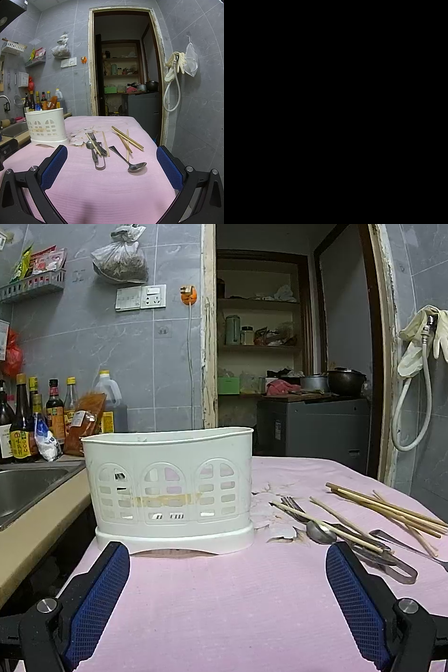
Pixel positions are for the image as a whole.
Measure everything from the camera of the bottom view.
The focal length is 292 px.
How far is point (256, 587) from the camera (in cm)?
24.5
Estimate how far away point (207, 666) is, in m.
0.156
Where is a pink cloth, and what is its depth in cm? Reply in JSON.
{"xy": [223, 622], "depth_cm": 20.0}
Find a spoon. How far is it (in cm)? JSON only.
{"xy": [320, 533], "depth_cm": 33.5}
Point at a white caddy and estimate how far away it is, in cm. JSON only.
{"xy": [169, 480], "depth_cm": 28.0}
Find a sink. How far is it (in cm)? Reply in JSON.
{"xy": [1, 494], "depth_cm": 64.3}
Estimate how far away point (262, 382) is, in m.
2.129
